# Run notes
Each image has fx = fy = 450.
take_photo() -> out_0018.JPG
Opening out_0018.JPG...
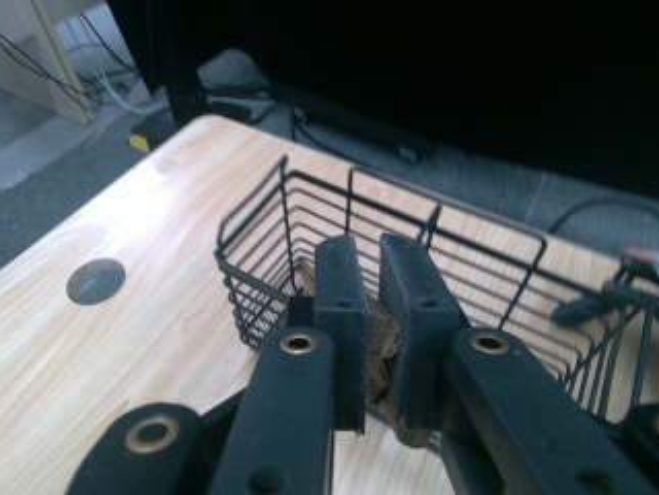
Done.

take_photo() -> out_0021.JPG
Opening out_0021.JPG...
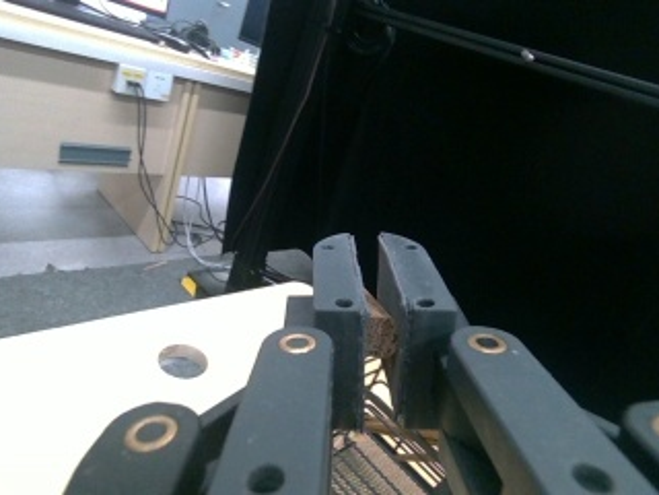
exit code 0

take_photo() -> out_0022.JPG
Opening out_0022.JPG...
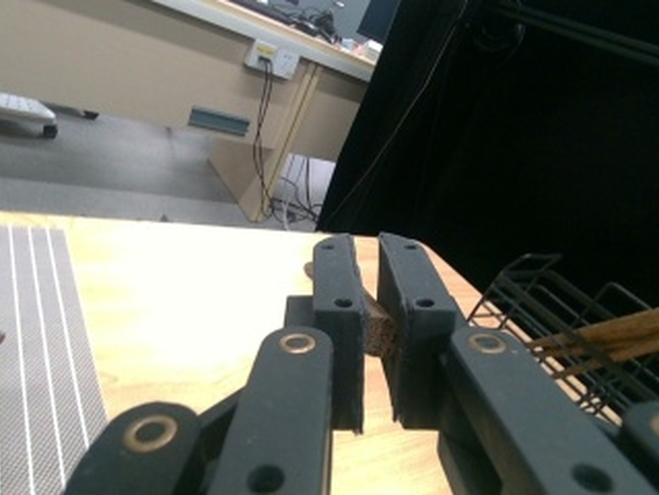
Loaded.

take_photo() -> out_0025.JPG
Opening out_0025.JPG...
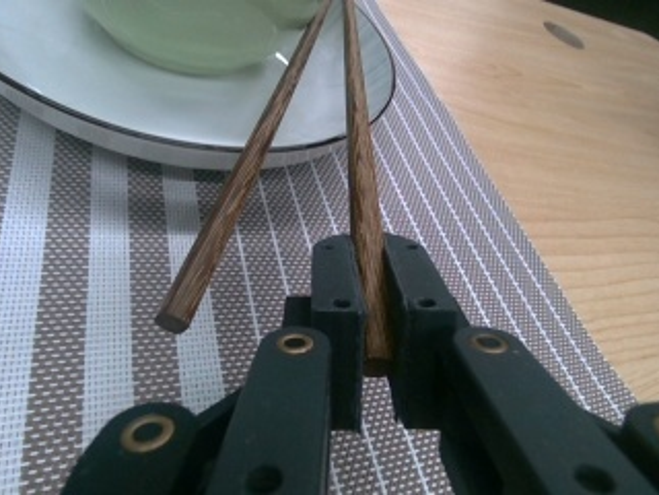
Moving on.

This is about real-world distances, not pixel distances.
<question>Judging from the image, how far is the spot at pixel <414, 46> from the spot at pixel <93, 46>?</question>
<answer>Approximately 0.21 m.</answer>
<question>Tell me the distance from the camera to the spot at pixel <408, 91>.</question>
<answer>Approximately 0.26 m.</answer>
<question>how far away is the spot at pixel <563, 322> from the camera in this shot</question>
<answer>Approximately 0.19 m.</answer>
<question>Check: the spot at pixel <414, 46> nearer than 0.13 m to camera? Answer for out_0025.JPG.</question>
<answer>No.</answer>
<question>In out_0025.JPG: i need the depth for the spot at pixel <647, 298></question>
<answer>Approximately 0.22 m.</answer>
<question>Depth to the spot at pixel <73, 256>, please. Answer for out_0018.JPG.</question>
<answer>Approximately 0.40 m.</answer>
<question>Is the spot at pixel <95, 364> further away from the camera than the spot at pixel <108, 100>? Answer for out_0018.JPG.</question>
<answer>No.</answer>
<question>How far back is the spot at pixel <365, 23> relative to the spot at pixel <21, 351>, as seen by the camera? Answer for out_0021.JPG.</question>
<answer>Approximately 0.97 m.</answer>
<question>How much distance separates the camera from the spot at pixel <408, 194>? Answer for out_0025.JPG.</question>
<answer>Approximately 0.20 m.</answer>
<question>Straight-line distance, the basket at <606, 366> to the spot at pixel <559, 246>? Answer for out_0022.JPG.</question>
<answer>Approximately 1.06 m.</answer>
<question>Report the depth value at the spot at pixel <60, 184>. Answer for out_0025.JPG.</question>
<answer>Approximately 0.14 m.</answer>
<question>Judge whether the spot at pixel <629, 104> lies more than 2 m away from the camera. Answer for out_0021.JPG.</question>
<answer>No.</answer>
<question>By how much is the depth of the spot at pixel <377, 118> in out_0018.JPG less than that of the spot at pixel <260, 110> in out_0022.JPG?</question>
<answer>0.23 m.</answer>
